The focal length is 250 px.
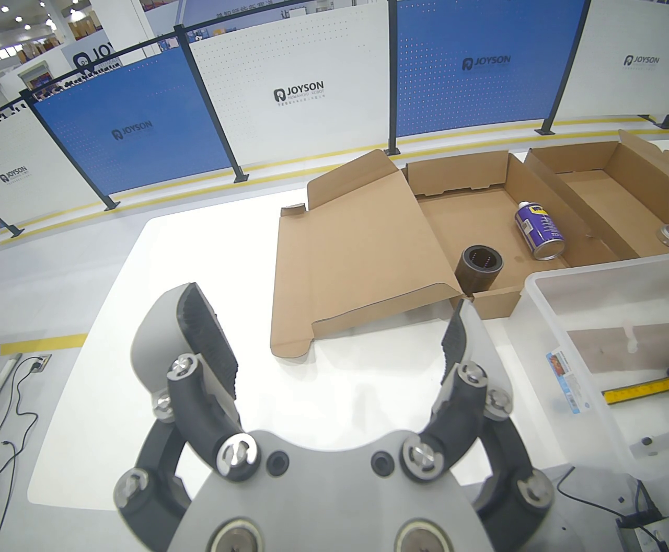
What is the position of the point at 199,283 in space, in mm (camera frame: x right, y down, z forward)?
(-243, -5, 471)

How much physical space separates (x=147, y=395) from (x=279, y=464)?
39.8 centimetres

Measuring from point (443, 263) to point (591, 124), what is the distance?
129.17 inches

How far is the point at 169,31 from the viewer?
1.644m

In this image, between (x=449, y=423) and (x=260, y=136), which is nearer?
(x=449, y=423)

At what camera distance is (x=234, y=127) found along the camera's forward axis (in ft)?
6.961

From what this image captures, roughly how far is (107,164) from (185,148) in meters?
0.829

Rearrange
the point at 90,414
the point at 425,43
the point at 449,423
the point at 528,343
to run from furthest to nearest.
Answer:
the point at 425,43, the point at 90,414, the point at 528,343, the point at 449,423

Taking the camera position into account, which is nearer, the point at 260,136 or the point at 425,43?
the point at 425,43

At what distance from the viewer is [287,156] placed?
2.346m

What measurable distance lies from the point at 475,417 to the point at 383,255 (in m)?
0.325

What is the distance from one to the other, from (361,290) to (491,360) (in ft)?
0.900

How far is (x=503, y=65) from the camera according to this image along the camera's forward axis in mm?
1808

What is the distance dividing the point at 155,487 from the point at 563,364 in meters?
0.315

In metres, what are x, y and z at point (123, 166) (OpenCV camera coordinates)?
(-1.983, -1.166, 2.318)

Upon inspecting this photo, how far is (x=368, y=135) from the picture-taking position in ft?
7.269

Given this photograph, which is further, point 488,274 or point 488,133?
point 488,133

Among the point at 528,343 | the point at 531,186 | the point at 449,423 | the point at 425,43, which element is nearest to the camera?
the point at 449,423

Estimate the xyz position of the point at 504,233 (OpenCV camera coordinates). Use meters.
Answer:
(0.312, -0.092, 0.430)

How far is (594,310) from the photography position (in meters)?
0.324

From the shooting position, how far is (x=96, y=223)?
7.882 ft

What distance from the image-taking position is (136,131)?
2.085 meters

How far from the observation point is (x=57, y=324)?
157.8 centimetres
